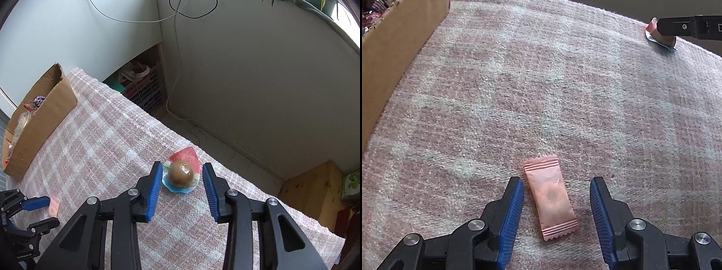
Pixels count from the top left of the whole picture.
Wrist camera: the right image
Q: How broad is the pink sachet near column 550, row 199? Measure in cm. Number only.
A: 2.0
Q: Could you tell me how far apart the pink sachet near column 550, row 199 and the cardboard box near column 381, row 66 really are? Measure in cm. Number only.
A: 13.7
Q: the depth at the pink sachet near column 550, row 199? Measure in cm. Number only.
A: 12.1
